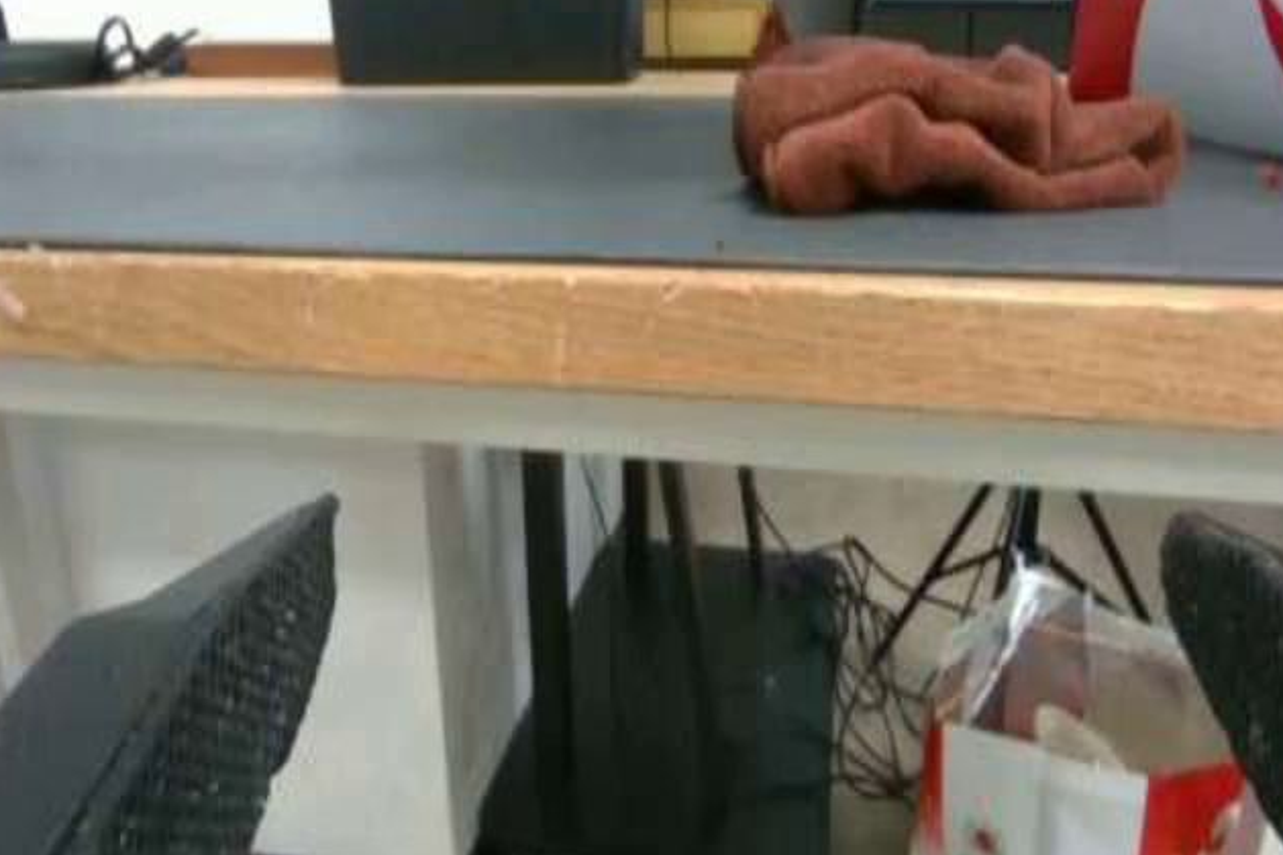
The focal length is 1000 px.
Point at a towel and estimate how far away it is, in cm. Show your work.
Position in the image: (845, 121)
Endpoints: (735, 127), (1177, 119)
Size in the image = √((1177 - 735)² + (127 - 119)²) = 442 px
Physical size ≈ 13.1 cm
Distance from the camera = focal length · physical size / size in the image = 1000 · 13.1 / 442 = 29.6 cm
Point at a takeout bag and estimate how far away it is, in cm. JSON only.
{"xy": [1078, 794], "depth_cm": 92.7}
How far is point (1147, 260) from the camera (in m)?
0.239
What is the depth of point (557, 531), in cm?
116.5
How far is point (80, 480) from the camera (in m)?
1.092
